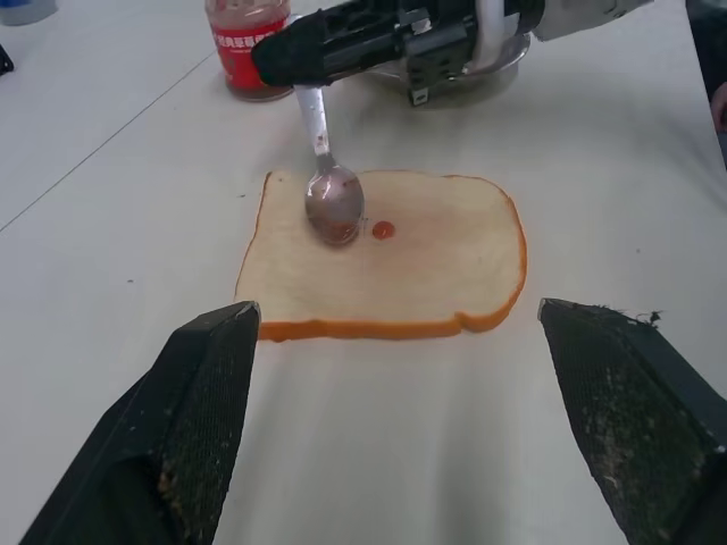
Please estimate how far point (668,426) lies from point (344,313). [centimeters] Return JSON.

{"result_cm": 15.9}

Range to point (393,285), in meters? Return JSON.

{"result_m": 0.221}

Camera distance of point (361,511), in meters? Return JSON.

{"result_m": 0.164}

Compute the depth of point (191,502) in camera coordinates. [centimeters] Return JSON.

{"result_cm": 6.4}

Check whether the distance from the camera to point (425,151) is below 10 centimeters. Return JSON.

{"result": false}

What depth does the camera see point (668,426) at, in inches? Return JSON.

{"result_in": 2.4}

